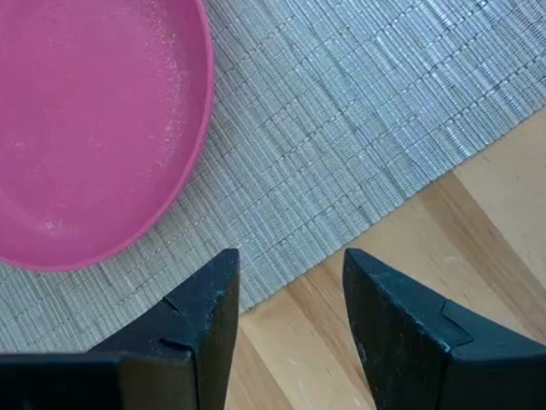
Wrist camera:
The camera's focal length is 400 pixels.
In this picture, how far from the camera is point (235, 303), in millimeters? Maybe 93 mm.
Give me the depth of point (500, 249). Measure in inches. Depth: 7.2 in.
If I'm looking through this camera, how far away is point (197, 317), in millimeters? 68 mm.
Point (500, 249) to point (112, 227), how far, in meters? 0.195 m
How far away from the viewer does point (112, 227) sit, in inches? I'd say 8.7 in.
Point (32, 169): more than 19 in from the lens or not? Nope.
